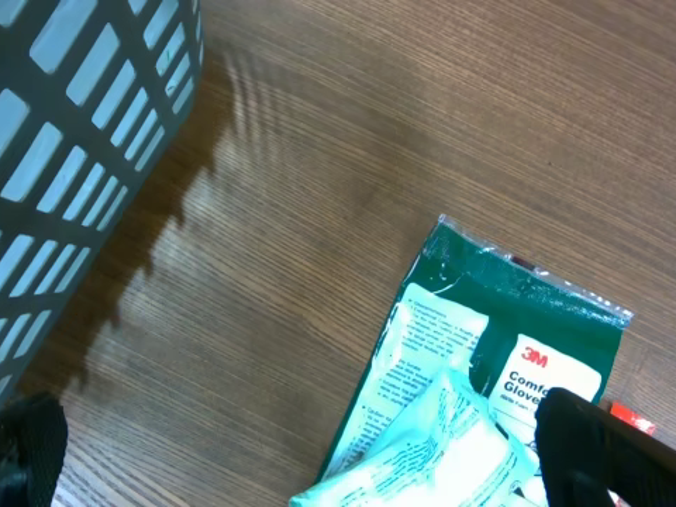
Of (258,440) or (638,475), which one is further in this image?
(258,440)

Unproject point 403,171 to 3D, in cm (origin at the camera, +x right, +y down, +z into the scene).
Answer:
(4.1, -5.3, 29.6)

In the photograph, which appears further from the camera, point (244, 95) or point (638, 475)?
point (244, 95)

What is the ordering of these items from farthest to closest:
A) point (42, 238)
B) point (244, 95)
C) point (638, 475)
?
point (244, 95), point (42, 238), point (638, 475)

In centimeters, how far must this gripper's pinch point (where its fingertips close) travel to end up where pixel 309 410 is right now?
18.7

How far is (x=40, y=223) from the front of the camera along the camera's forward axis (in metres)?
0.157

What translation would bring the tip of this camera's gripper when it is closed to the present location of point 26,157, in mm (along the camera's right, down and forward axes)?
(-85, -63, 34)

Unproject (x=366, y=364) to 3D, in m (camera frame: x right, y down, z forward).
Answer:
(0.017, 0.067, 0.279)

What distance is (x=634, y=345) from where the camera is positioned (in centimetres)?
30.0

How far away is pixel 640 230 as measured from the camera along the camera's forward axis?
0.309m

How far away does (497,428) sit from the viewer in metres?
0.237

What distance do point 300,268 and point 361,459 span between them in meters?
0.113

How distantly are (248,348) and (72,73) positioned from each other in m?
0.182

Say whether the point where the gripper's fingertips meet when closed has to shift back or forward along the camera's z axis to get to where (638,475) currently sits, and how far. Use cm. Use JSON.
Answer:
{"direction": "back", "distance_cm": 2.6}

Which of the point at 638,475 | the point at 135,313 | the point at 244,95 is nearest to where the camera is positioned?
the point at 638,475

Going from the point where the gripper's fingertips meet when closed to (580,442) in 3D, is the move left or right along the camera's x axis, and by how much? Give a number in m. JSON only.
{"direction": "right", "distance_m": 0.049}

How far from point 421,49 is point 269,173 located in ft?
0.432

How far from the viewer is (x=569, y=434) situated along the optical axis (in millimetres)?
84

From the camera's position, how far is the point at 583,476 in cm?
8.2

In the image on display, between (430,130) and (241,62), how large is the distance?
13.0cm

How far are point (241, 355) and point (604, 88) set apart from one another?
297 millimetres

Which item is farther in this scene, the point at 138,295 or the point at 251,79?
the point at 251,79

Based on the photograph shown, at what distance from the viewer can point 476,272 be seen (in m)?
0.286

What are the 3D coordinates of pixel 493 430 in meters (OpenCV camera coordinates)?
(0.078, 0.089, 0.235)

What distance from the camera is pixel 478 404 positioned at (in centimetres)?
23.9

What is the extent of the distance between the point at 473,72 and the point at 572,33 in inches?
3.01

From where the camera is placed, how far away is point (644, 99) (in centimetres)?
32.1
